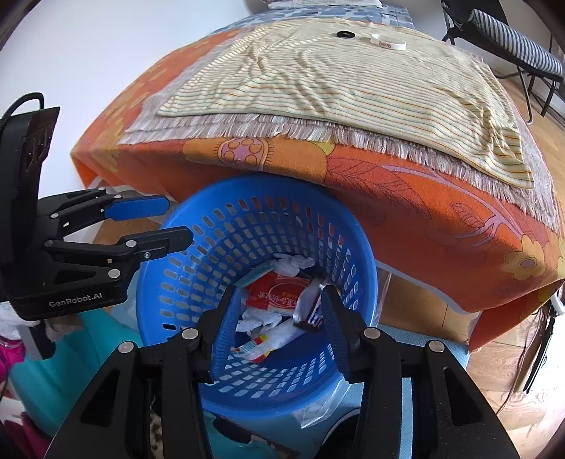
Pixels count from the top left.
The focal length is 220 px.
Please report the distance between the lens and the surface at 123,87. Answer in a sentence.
Looking through the camera, the surface at 123,87 is about 59.8cm away.
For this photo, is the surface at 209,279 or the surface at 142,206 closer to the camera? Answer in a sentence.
Of the surface at 209,279 and the surface at 142,206, the shallower in depth is the surface at 142,206.
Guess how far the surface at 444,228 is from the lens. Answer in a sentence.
From the viewpoint of this photo, the surface at 444,228 is 14.5cm away.
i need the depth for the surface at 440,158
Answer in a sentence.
The surface at 440,158 is at a depth of 15.6cm.
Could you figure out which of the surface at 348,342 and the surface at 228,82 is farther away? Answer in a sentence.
Given the surface at 348,342 and the surface at 228,82, the farther one from the lens is the surface at 228,82.
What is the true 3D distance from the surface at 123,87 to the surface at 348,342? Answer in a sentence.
Taking depth into account, the surface at 123,87 and the surface at 348,342 are 105.3cm apart.
